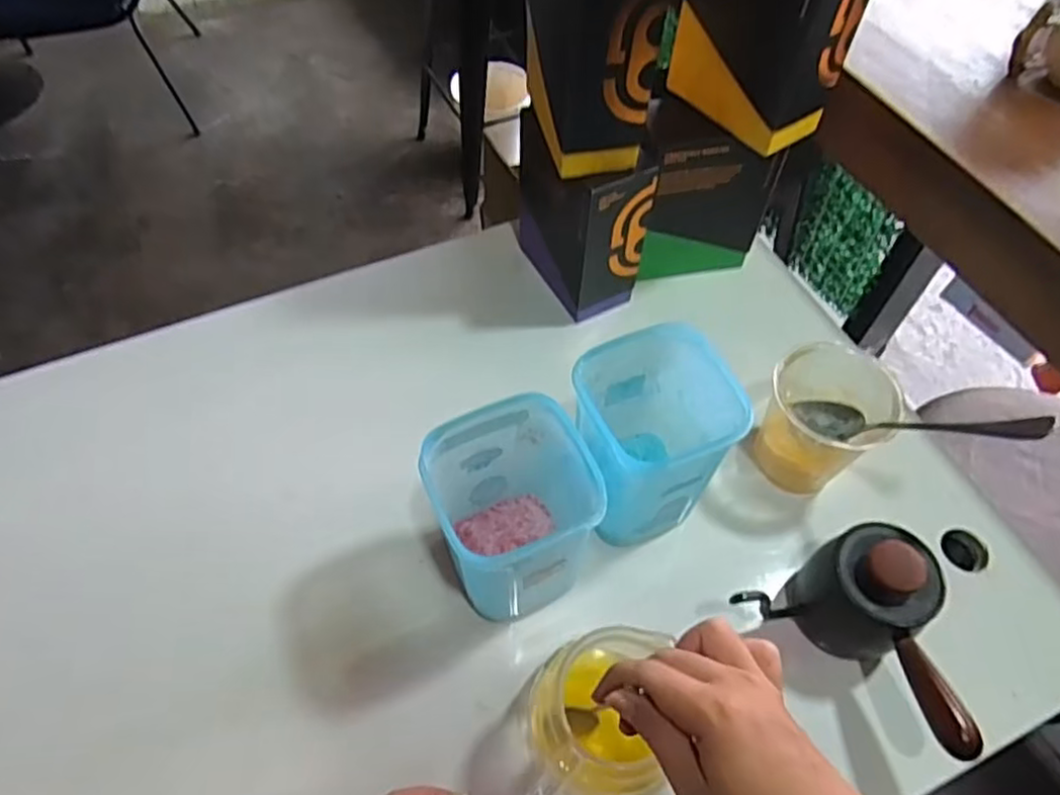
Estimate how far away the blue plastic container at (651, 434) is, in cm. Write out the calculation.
Opposite edges: (661, 323), (661, 535)
Real size across the line of sight ≈ 15.5 cm
Apparent size = 535 - 323 = 212 px
Focal length ≈ 700 px
Distance from the camera = focal length × real size / apparent size = 700 × 15.5 / 212 = 51.2 cm
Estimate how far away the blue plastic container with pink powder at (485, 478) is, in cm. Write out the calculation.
Opposite edges: (482, 407), (557, 598)
Real size across the line of sight ≈ 14.2 cm
Apparent size = √((557 - 482)² + (598 - 407)²) = 205 px
Distance from the camera = focal length × real size / apparent size = 700 × 14.2 / 205 = 48.5 cm
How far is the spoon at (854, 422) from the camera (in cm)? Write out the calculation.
Opposite edges: (795, 418), (1047, 435)
Real size across the line of sight ≈ 17.5 cm
Apparent size = √((1047 - 795)² + (435 - 418)²) = 253 px
Distance from the camera = focal length × real size / apparent size = 700 × 17.5 / 253 = 48.4 cm
